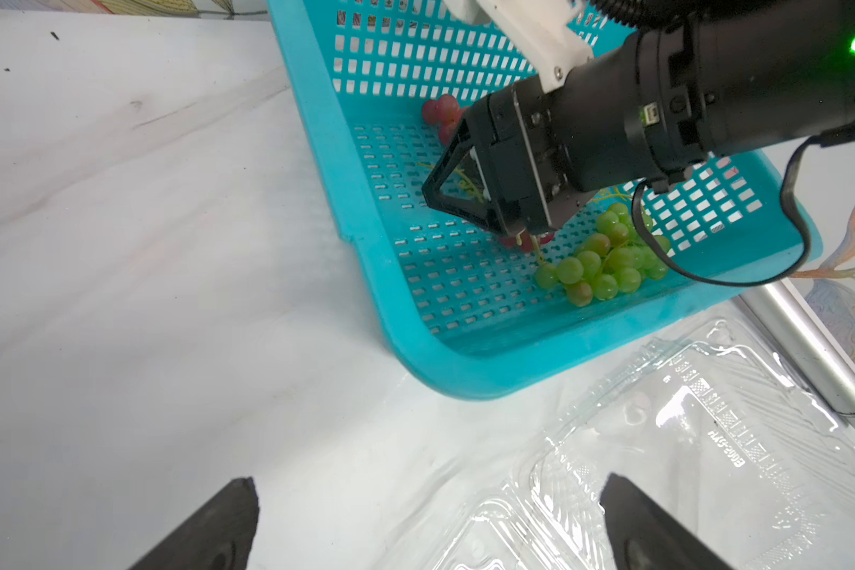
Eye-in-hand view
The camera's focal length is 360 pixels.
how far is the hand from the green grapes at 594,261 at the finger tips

218 mm

